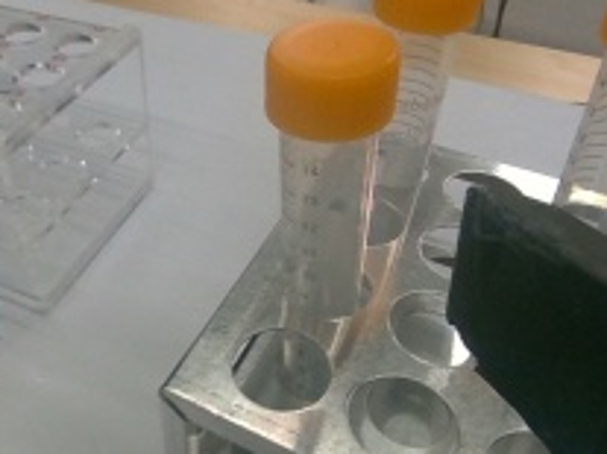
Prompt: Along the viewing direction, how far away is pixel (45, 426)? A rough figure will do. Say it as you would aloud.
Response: one hundred eighty-two millimetres

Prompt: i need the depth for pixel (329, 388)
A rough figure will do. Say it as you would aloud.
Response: one hundred nineteen millimetres

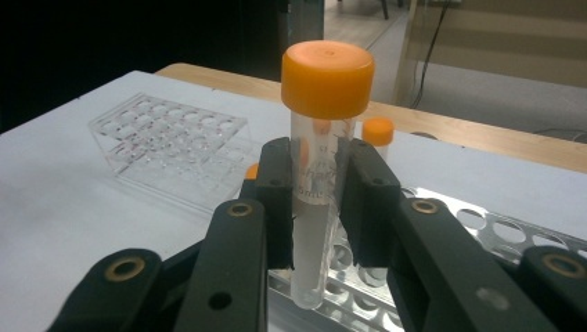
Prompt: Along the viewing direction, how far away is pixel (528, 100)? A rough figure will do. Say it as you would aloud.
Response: one thousand seven hundred ninety millimetres

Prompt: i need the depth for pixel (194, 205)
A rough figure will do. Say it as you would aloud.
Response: three hundred twenty-four millimetres

